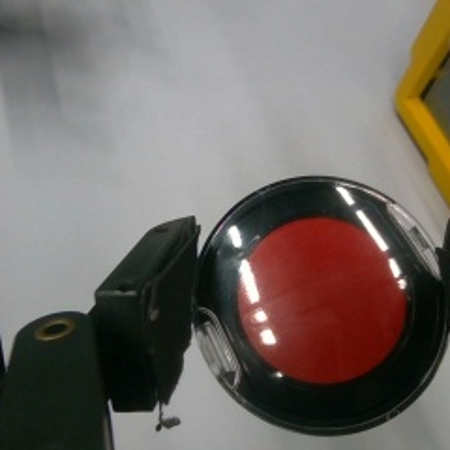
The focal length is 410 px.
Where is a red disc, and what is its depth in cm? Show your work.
Pixel: (321, 295)
Opposite edges: (239, 300), (405, 300)
Span in the image = 405 - 239 = 166 px
Actual span: about 3.4 cm
Distance from the camera = focal length * actual span / span in the image = 410 * 3.4 / 166 = 8.4 cm
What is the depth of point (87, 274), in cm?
27.2
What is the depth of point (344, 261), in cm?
8.7
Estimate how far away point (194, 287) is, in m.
0.09
